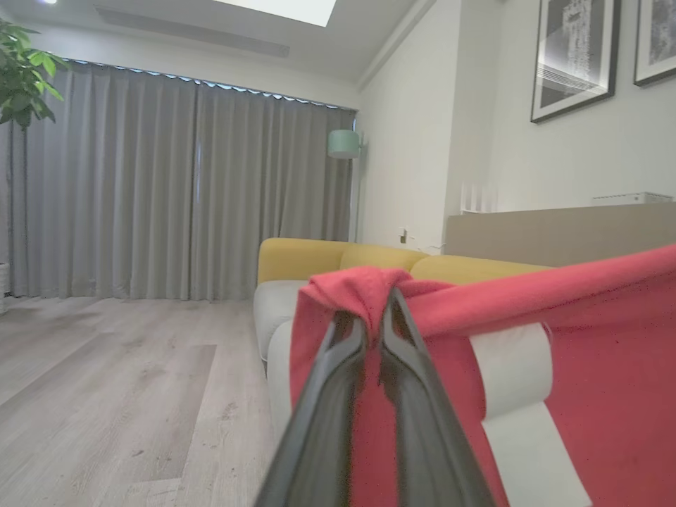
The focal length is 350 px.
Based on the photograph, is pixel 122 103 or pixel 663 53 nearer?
pixel 663 53

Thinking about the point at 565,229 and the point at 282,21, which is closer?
the point at 565,229

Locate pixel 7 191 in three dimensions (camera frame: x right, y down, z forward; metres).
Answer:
(-2.733, -0.516, 2.999)

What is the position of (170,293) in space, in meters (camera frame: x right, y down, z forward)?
(-1.558, 0.376, 3.340)

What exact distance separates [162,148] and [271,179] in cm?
98.2

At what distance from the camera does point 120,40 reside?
310.4cm

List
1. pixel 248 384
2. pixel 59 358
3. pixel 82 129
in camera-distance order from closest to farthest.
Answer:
pixel 248 384, pixel 59 358, pixel 82 129

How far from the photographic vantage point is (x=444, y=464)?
55mm

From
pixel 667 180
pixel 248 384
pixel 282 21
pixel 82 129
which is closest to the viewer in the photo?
pixel 667 180

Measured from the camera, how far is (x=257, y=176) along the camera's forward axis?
346.1cm

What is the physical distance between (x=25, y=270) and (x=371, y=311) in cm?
399.3

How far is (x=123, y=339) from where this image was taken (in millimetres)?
2146

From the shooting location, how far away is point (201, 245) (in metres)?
3.380

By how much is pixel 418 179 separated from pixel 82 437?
2049 millimetres

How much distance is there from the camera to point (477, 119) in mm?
1895

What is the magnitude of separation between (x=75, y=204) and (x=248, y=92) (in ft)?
5.953

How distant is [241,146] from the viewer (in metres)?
3.419

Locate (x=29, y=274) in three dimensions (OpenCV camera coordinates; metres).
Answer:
(-2.624, 0.179, 3.076)

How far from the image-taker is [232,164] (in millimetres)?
3408

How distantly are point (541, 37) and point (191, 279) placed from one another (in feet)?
10.542

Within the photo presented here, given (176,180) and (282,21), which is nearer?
(282,21)

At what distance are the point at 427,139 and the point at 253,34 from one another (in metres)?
1.890

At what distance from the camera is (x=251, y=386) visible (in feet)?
5.199
